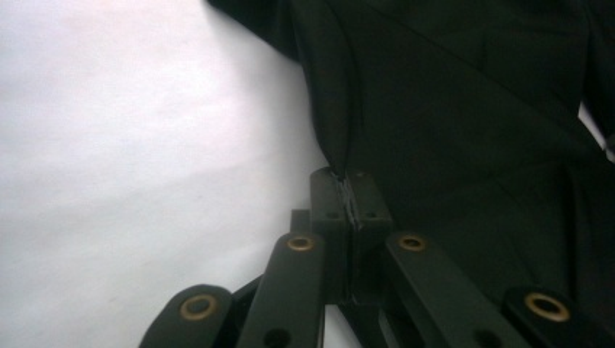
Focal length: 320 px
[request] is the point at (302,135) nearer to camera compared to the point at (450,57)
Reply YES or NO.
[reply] YES.
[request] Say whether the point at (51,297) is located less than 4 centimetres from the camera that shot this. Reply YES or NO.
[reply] NO.
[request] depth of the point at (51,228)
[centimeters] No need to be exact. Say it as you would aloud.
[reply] Nine centimetres.
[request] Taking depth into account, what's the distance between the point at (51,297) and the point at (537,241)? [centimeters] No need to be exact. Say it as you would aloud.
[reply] Twenty centimetres.
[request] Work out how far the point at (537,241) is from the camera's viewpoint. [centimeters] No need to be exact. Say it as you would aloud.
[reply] Sixteen centimetres.
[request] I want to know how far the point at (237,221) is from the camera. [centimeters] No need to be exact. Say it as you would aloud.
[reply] Eleven centimetres.
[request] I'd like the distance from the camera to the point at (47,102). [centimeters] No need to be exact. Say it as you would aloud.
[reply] Ten centimetres.
